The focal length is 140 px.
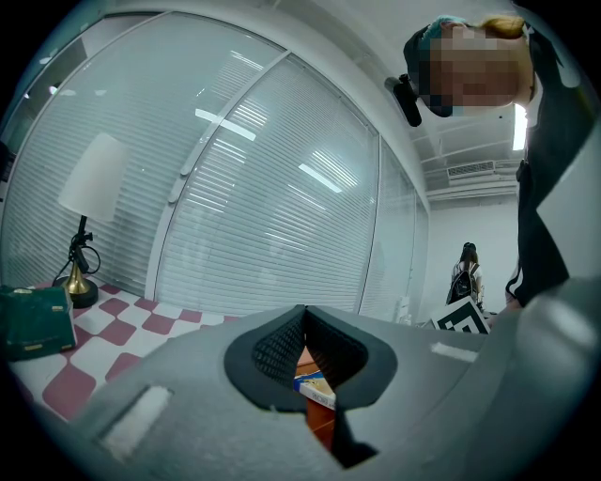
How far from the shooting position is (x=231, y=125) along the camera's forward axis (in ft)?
1.457

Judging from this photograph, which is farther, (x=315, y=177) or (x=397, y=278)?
(x=397, y=278)

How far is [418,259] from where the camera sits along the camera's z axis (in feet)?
5.647

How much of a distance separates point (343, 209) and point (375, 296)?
28.49 inches

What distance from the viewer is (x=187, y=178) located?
366 millimetres

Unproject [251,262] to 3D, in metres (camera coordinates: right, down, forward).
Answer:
(-0.189, 0.091, 0.509)

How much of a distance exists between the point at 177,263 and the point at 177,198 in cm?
20.8

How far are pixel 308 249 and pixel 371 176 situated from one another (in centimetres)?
81.1

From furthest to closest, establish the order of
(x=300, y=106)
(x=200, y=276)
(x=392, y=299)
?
1. (x=392, y=299)
2. (x=300, y=106)
3. (x=200, y=276)

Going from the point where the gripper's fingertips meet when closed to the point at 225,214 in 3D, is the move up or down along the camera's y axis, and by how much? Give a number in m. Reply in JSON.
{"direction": "up", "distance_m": 0.137}

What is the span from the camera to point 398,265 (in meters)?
1.243

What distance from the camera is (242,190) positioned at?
1.605 ft

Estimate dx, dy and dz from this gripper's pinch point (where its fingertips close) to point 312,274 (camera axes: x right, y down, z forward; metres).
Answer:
(0.043, 0.121, 0.554)

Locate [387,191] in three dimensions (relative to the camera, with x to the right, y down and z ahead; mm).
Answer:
(768, -425, 1123)

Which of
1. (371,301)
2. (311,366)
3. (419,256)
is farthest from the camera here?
(419,256)

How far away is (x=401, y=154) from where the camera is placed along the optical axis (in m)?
1.431

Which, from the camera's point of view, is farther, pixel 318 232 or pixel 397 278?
pixel 397 278

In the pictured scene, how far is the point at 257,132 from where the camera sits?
1.669 feet

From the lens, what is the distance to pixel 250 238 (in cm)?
50.8

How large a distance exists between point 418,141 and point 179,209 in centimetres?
339.6

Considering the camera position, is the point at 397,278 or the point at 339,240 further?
the point at 397,278

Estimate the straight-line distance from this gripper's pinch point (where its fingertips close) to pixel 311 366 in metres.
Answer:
0.235

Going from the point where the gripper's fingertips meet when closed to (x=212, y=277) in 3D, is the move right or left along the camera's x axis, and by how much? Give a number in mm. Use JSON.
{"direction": "left", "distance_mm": 314}

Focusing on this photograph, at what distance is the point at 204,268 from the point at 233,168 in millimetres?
371

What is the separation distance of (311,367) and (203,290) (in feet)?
1.343

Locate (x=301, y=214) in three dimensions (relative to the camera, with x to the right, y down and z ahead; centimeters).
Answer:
(0.1, -10.8, 63.4)

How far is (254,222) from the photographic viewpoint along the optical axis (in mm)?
517
